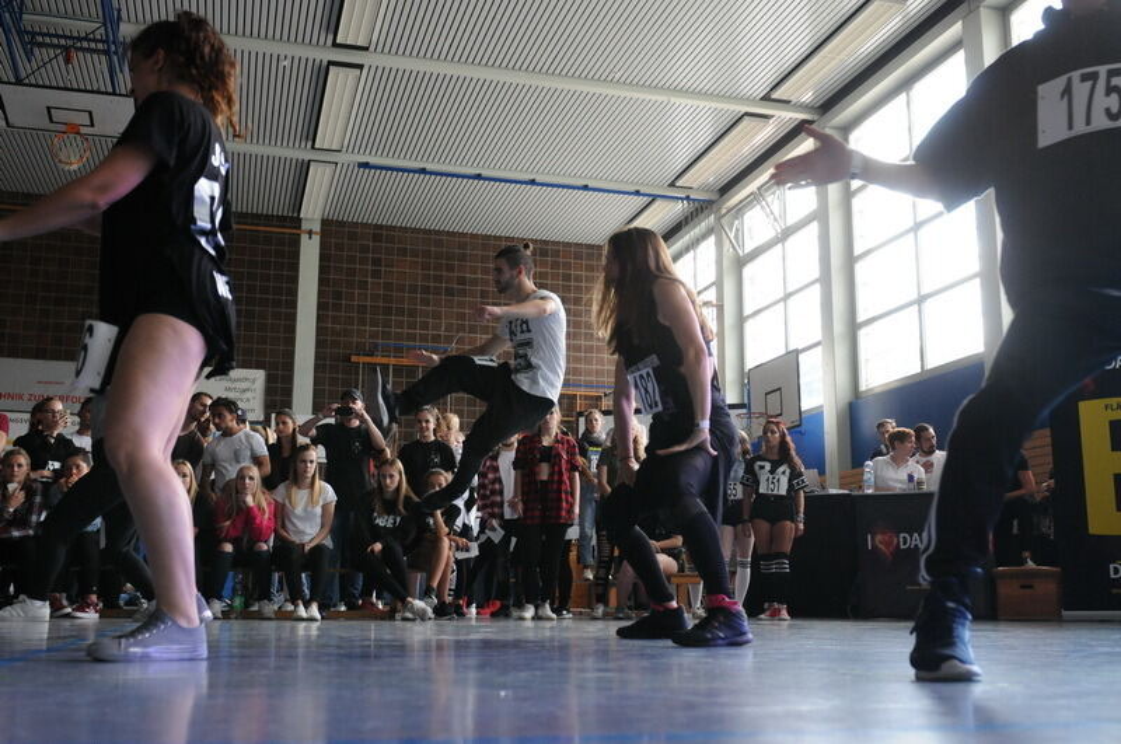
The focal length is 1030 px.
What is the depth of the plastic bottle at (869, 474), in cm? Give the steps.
Edges: (869, 460), (868, 493)
Actual size ~ 28.6 cm
Size in pixels = sqrt((869 - 868)**2 + (493 - 460)**2) = 33 px
Depth = focal length * actual size / size in pixels = 1030 * 28.6 / 33 = 892.7 cm
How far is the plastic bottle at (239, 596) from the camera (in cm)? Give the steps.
Edges: (238, 572), (238, 615)
Actual size ~ 32.4 cm
Size in pixels = 615 - 572 = 43 px
Depth = focal length * actual size / size in pixels = 1030 * 32.4 / 43 = 776.1 cm
